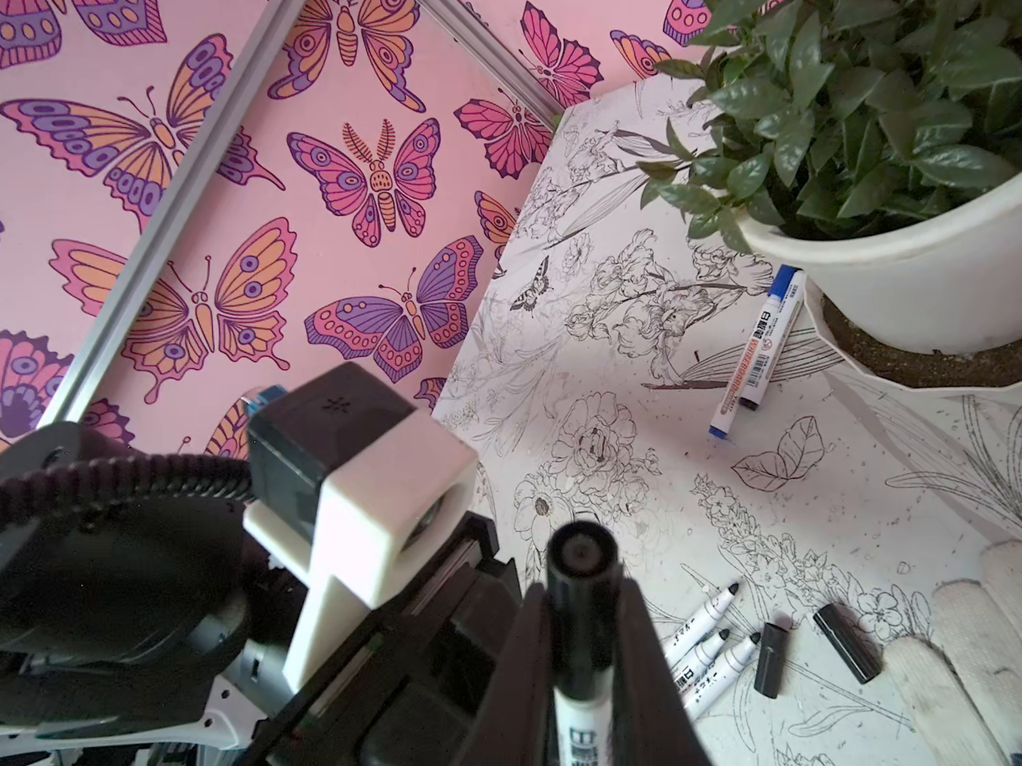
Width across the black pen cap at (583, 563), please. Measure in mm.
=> 11mm
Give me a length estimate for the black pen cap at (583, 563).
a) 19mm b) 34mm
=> b
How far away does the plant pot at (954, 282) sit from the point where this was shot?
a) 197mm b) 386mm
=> a
